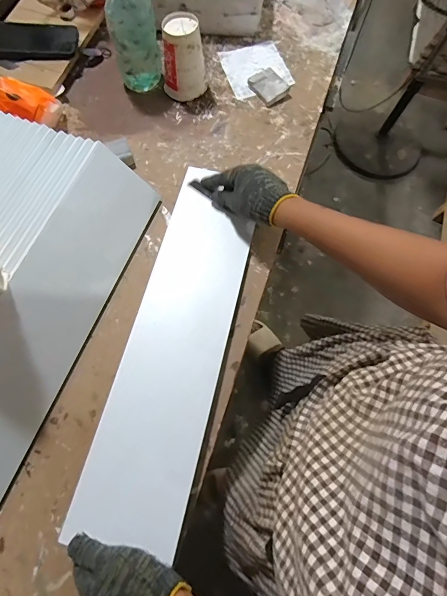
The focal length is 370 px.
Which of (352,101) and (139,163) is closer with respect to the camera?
(139,163)

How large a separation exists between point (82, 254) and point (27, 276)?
0.087 m

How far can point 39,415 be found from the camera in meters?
0.487

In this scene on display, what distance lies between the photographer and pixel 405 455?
0.726 ft

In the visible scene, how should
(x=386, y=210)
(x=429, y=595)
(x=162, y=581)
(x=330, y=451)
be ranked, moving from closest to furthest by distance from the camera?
(x=429, y=595) < (x=330, y=451) < (x=162, y=581) < (x=386, y=210)

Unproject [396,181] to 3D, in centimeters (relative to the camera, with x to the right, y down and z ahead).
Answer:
(71.6, -48.6, 155.3)

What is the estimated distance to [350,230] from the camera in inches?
18.04

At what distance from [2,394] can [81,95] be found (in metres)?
0.562

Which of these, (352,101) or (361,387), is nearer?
(361,387)

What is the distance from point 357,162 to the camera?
1.538 meters

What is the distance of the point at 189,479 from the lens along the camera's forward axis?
0.492 meters

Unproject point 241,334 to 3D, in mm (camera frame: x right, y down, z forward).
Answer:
(25, 51, 555)

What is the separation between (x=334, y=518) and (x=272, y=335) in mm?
1055

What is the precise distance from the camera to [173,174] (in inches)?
25.02

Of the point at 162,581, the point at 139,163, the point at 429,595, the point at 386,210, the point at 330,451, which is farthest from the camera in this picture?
the point at 386,210

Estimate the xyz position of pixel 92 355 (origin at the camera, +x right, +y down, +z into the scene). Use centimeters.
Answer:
(-19.0, 8.2, 54.3)

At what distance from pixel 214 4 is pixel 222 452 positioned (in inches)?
48.04

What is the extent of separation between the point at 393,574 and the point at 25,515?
0.449 m

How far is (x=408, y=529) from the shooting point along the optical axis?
0.218m

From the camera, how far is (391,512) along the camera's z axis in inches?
8.93

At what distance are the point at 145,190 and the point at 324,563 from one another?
1.685 feet

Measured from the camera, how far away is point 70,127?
66.2cm

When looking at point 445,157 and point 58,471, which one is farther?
point 445,157
